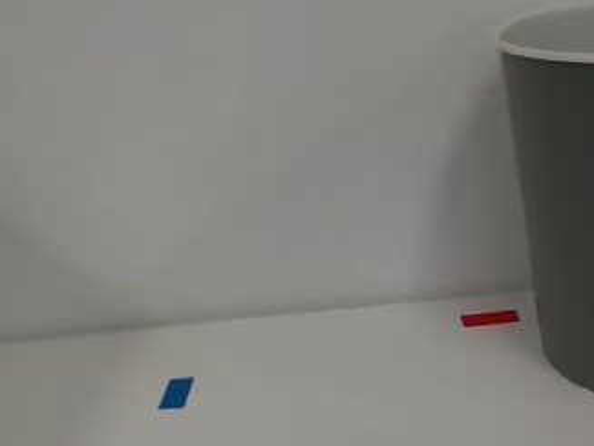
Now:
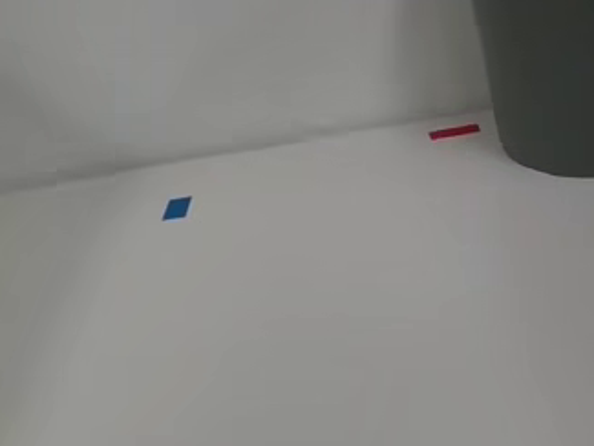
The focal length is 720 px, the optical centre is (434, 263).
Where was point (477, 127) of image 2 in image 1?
[517, 315]
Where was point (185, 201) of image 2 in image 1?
[186, 384]
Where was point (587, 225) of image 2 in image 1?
out of view
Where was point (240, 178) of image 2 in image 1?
[251, 357]
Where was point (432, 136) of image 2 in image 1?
[465, 321]
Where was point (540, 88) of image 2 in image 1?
[592, 306]
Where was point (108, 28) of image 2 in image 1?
[126, 188]
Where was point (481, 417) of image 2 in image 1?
out of view
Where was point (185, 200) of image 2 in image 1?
[186, 381]
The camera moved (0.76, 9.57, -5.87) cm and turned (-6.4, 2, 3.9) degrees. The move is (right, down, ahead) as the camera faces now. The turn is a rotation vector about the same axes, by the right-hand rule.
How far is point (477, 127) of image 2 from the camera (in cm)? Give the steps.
In image 1: (517, 315)
Lens distortion: small
Without the rotation = (517, 315) rotated by (6.4, -2, -3.9) degrees = (492, 230)
Parallax in y = 230 − 127 = 103 px
Pixels from centre = 230 − 263 = -33 px
Depth = (focal length × move down − pixels from centre × move ahead) / parallax = (720 × 9.57 − (-33) × (-5.87)) / 103 = (6890.4 − 193.71) / 103 = 6696.69 / 103 = 65.0 cm
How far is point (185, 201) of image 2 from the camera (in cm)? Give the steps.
In image 1: (186, 384)
Lens distortion: small
Without the rotation = (186, 384) rotated by (6.4, -2, -3.9) degrees = (167, 321)
Parallax in y = 321 − 201 = 120 px
Pixels from centre = 321 − 263 = 58 px
Depth = (focal length × move down − pixels from centre × move ahead) / parallax = (720 × 9.57 − 58 × (-5.87)) / 120 = (6890.4 − (-340.46)) / 120 = 7230.86 / 120 = 60.3 cm
